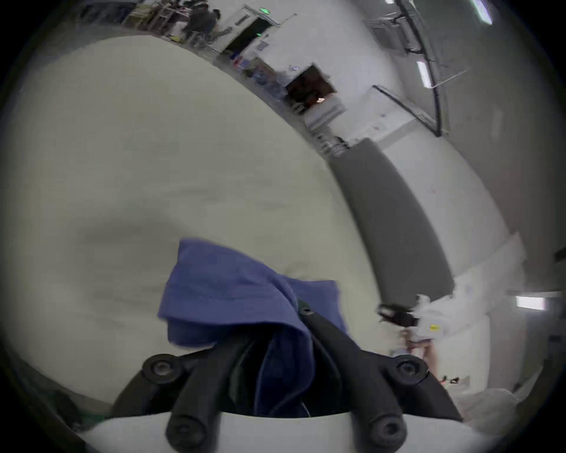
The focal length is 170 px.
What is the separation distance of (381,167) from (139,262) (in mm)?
1476

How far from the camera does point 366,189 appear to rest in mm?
1180

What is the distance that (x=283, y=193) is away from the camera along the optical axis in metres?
0.610

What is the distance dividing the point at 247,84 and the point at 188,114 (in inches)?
200.19

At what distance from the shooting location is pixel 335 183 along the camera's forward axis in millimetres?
1406

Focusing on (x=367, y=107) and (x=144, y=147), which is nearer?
(x=144, y=147)

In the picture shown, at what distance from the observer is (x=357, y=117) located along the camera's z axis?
21.359 ft

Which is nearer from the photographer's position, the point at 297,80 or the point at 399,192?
the point at 399,192

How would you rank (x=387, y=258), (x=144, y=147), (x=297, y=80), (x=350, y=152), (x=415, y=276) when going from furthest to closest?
(x=297, y=80) > (x=350, y=152) > (x=387, y=258) > (x=415, y=276) > (x=144, y=147)

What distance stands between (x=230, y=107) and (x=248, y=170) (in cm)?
41.4

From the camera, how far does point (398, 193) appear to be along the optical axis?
99.7 cm

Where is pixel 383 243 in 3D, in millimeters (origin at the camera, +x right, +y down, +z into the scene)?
(661, 107, 983)

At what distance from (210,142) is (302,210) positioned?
0.422 m

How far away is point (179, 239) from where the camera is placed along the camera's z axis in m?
0.237

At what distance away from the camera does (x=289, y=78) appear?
4.699 metres

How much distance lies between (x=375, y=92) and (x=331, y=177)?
781.9cm

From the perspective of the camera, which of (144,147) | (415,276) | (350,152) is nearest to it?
(144,147)

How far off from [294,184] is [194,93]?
574mm

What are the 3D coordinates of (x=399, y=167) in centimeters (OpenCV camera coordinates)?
(520.3, -269.5, 607.9)

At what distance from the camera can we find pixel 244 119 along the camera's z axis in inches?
26.35

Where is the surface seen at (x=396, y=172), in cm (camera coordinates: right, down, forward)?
(86.8, -41.9, 105.6)

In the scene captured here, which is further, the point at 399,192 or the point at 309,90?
the point at 309,90

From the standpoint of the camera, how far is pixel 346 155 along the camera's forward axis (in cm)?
141.0
